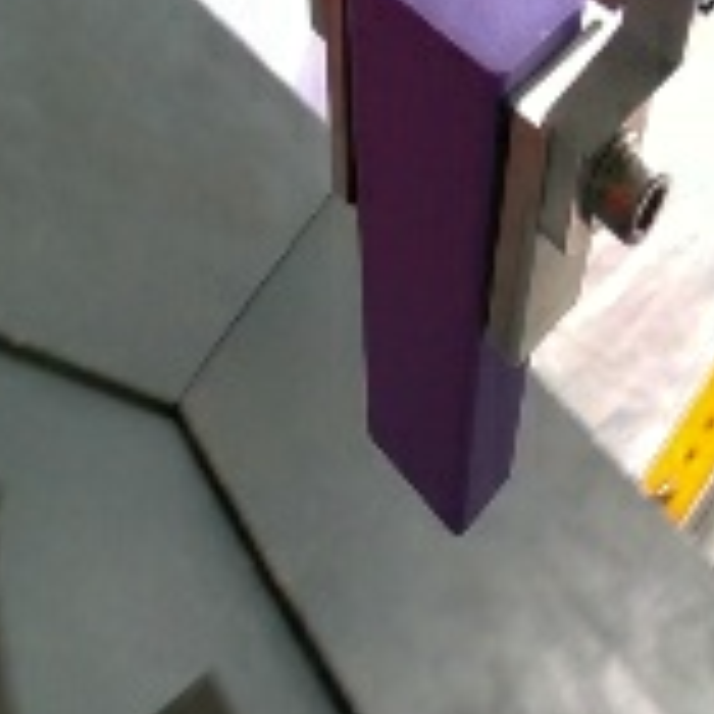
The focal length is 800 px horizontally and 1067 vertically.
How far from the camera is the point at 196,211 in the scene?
1.684ft

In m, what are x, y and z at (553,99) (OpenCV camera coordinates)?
(0.026, -0.025, 0.104)

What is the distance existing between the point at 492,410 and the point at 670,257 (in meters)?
0.449

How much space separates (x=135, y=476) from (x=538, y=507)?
8.58 inches

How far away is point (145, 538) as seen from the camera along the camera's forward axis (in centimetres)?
37.7

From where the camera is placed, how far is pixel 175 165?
50.2 cm

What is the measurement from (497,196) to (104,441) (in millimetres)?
340

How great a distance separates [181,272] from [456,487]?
14.21 inches

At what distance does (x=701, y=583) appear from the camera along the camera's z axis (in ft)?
1.363

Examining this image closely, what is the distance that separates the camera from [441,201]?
0.412 ft

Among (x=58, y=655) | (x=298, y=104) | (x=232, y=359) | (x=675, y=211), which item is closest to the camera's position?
(x=58, y=655)

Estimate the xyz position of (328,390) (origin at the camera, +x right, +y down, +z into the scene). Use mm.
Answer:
(-17, 16, 496)

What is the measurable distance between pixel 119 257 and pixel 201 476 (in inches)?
4.12

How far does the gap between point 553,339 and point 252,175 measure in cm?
23.6

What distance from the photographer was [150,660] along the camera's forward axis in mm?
316

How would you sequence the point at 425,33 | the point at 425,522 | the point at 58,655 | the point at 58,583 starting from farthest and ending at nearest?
the point at 425,522, the point at 58,583, the point at 58,655, the point at 425,33

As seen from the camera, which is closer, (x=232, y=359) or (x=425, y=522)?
(x=425, y=522)

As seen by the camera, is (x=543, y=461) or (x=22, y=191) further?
(x=543, y=461)

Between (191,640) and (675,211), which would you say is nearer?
(191,640)

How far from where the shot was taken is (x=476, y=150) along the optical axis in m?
0.115

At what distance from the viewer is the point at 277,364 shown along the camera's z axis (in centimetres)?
51.0

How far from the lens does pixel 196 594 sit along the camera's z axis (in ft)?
1.230

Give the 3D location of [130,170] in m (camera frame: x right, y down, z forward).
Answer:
(-0.131, -0.081, 0.474)
